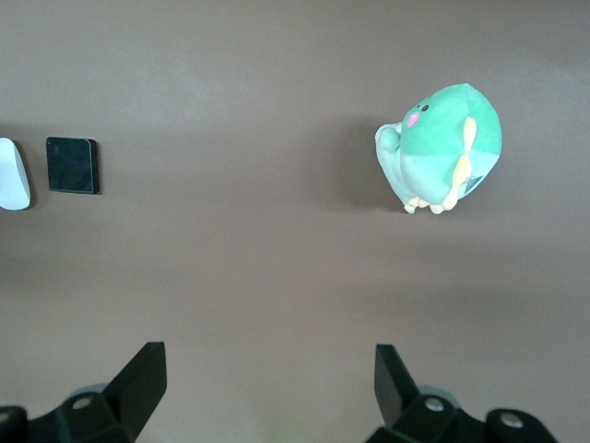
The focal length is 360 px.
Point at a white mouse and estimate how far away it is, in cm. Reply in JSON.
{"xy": [15, 191], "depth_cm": 56.4}
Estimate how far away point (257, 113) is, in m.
0.534
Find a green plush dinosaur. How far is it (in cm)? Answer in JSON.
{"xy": [435, 156], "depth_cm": 36.3}
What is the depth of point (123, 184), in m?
0.567
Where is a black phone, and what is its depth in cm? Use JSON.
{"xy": [72, 161], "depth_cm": 55.1}
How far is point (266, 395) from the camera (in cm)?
62.2
